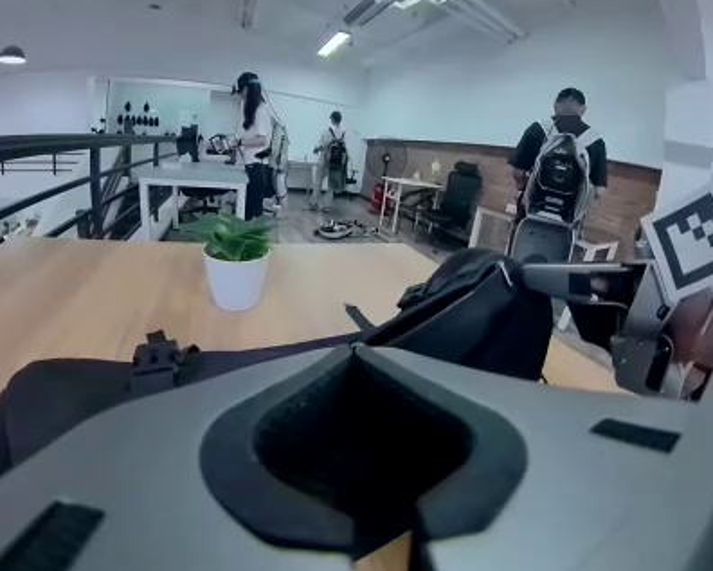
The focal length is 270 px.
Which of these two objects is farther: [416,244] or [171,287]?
[416,244]

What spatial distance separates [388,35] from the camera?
3.09 meters

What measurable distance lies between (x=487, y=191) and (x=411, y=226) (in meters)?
1.31

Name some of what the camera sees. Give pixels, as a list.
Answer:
- bag (60, 395)

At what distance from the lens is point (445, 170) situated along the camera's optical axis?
3592 millimetres

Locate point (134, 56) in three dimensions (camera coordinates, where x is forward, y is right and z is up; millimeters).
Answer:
(3019, -4340, 4083)

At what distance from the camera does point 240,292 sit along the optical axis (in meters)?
0.42

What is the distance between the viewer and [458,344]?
0.705 ft

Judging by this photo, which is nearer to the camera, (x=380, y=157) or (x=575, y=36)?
(x=575, y=36)

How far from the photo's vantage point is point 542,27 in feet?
5.81

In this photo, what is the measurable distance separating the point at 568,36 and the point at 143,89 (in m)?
7.01

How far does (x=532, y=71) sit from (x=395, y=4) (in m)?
1.72

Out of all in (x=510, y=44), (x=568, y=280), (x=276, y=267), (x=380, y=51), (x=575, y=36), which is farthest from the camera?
(x=380, y=51)

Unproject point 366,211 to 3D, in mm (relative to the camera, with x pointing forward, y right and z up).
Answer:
(4681, 182, 1302)

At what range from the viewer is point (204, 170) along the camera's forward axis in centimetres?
201.0

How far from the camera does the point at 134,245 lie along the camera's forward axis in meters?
0.56

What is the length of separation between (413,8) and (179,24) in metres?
4.60

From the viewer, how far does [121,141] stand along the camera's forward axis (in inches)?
49.36
